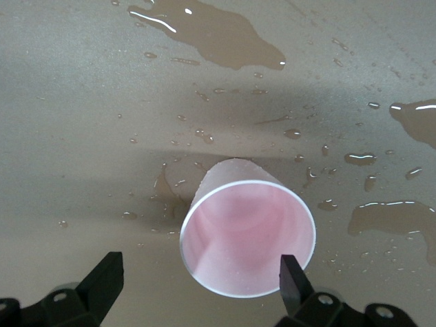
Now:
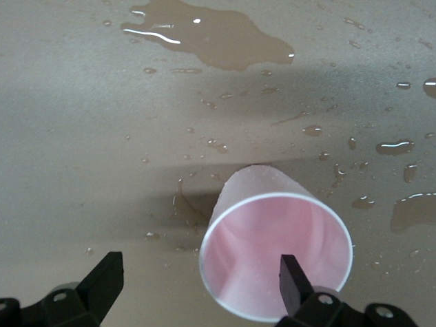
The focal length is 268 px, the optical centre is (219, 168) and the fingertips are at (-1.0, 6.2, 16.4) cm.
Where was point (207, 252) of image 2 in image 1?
[187, 230]
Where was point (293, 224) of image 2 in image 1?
[265, 217]
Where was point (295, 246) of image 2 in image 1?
[264, 235]
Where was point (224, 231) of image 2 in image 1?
[201, 216]
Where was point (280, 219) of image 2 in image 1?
[254, 209]
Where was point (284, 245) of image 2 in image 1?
[255, 234]
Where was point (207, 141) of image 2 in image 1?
[195, 130]
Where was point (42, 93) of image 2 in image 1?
[38, 59]
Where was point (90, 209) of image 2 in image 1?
[71, 182]
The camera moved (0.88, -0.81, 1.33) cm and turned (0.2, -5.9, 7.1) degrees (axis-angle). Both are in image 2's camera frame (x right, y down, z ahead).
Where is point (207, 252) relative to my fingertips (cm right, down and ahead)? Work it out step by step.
Same point in image 1: (187, 230)
Lens distortion: small
With the camera's turn undone = (187, 230) rotated by (-0.2, 5.9, -7.1) degrees = (223, 232)
Parallax in y = 232 - 252 = -20 px
Pixels from centre = 232 - 168 = 64 px
Depth = (focal length · move down - pixels from centre · move ahead) / parallax = (268 · (-0.81) - 64 · 1.33) / (-20) = (-217.08 - 85.12) / (-20) = -302.2 / (-20) = 15.1 cm
Right of the camera = (x - centre x) · depth / focal length = (207 - 219) · 15.1 / 268 = -0.7 cm
Down from the camera = (y - centre y) · depth / focal length = (252 - 168) · 15.1 / 268 = 4.7 cm
Offset = (right, down, depth) - fingertips = (-0.7, 4.7, 15.1) - (-1.0, 6.2, 16.4) = (0.3, -1.5, -1.3) cm
Between the fingers? maybe
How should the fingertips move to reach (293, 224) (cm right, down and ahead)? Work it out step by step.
Same point in image 1: (265, 217)
Lens distortion: small
With the camera's turn undone = (265, 217) rotated by (-0.2, 5.9, -7.1) degrees = (300, 211)
Parallax in y = 211 - 224 = -13 px
Pixels from centre = 211 - 168 = 43 px
Depth = (focal length · move down - pixels from centre · move ahead) / parallax = (268 · (-0.81) - 43 · 1.33) / (-13) = (-217.08 - 57.19) / (-13) = -274.27 / (-13) = 21.1 cm
Right of the camera = (x - centre x) · depth / focal length = (293 - 219) · 21.1 / 268 = 5.8 cm
Down from the camera = (y - centre y) · depth / focal length = (224 - 168) · 21.1 / 268 = 4.4 cm
Offset = (right, down, depth) - fingertips = (5.8, 4.4, 21.1) - (-1.0, 6.2, 16.4) = (6.8, -1.8, 4.7) cm
Between the fingers? no
